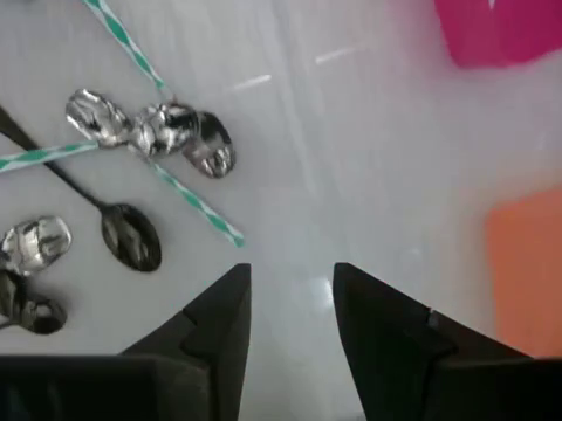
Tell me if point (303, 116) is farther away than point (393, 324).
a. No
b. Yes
b.
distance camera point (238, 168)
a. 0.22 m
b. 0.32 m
b.
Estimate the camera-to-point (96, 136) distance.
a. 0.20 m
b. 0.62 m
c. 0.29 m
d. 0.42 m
c.
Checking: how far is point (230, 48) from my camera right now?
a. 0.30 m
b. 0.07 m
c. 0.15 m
a.
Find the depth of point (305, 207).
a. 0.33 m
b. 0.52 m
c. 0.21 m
a.
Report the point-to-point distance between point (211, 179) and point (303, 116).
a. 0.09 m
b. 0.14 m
a.
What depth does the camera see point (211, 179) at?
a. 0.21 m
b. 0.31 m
b.
